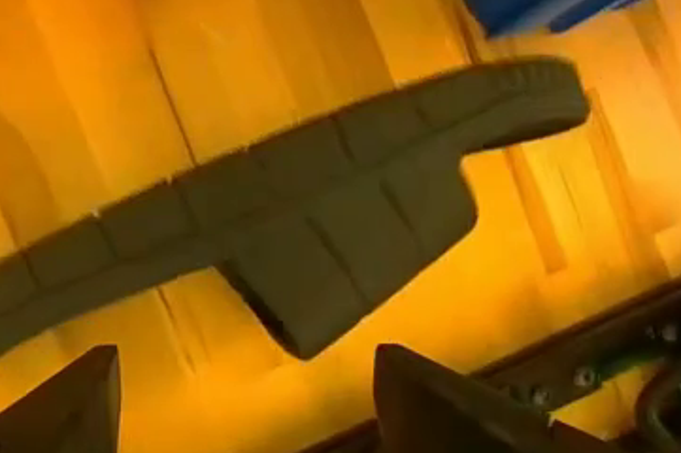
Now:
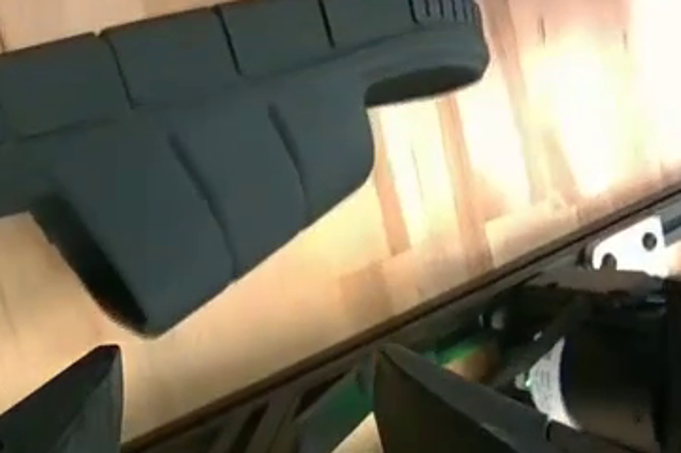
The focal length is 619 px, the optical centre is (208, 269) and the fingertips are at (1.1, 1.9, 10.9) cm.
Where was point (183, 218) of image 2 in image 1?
[319, 271]
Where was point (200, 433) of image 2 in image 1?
[366, 441]
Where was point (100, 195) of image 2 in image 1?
[259, 261]
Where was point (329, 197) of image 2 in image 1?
[442, 242]
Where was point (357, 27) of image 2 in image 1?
[449, 110]
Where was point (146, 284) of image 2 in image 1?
[295, 321]
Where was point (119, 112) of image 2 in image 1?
[268, 204]
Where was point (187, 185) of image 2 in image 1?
[320, 248]
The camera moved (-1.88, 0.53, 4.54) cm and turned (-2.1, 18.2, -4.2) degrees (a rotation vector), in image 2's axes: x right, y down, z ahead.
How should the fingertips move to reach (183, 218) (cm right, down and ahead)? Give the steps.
In image 1: (319, 271)
Lens distortion: small
Corrected for the turn = (319, 271) rotated by (2.1, -18.2, 4.2) degrees = (121, 249)
Parallax in x = 121 − 183 = -62 px
Pixels from centre = 121 − 208 = -87 px
Depth = (focal length × move right − pixels from centre × move ahead) / parallax = (619 × (-1.88) − (-87) × 4.54) / (-62) = (-1163.72 − (-394.98)) / (-62) = -768.74 / (-62) = 12.4 cm
Right of the camera = (x − centre x) × depth / focal length = (183 − 208) × 12.4 / 619 = -0.5 cm
Down from the camera = (y − centre y) × depth / focal length = (218 − 269) × 12.4 / 619 = -1.0 cm
From the fingertips = (right, down, depth) − fingertips = (-0.5, -1.0, 12.4) − (1.1, 1.9, 10.9) = (-1.6, -2.9, 1.5) cm
If I closed now, would that point be between the fingertips? no
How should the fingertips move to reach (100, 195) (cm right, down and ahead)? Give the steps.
In image 1: (259, 261)
Lens distortion: small
Corrected for the turn = (259, 261) rotated by (2.1, -18.2, 4.2) degrees = (61, 234)
Parallax in x = 61 − 100 = -39 px
Pixels from centre = 61 − 208 = -147 px
Depth = (focal length × move right − pixels from centre × move ahead) / parallax = (619 × (-1.88) − (-147) × 4.54) / (-39) = (-1163.72 − (-667.38)) / (-39) = -496.34 / (-39) = 12.7 cm
Right of the camera = (x − centre x) × depth / focal length = (100 − 208) × 12.7 / 619 = -2.2 cm
Down from the camera = (y − centre y) × depth / focal length = (195 − 269) × 12.7 / 619 = -1.5 cm
From the fingertips = (right, down, depth) − fingertips = (-2.2, -1.5, 12.7) − (1.1, 1.9, 10.9) = (-3.3, -3.4, 1.8) cm
If I closed now, would that point be between the fingertips? no
